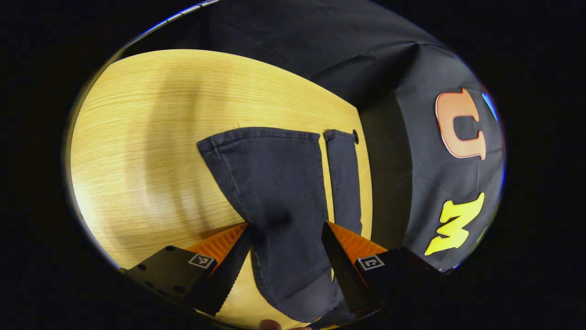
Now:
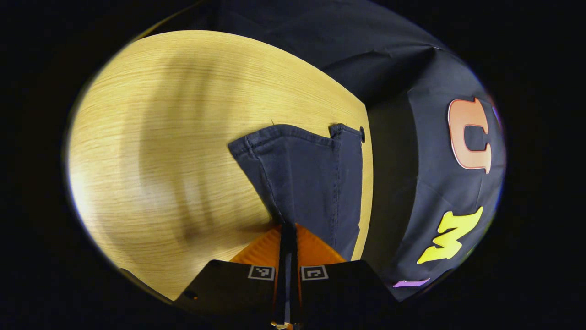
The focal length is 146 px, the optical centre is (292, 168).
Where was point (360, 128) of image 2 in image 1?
[352, 131]
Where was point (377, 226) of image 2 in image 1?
[380, 224]
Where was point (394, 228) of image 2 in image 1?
[397, 224]
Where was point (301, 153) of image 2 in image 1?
[295, 159]
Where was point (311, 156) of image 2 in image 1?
[306, 161]
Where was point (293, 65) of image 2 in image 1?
[282, 79]
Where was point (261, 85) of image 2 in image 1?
[255, 102]
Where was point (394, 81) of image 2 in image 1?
[382, 81]
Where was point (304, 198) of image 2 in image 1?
[303, 198]
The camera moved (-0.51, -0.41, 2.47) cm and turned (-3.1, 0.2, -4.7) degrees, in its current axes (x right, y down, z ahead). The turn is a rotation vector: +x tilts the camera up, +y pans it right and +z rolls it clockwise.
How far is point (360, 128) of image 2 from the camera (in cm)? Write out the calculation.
In image 1: (352, 131)
Lens distortion: too large to triangulate
Depth ~ 40.6 cm
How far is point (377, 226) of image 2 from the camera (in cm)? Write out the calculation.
In image 1: (380, 224)
Lens distortion: too large to triangulate
Depth ~ 54.1 cm
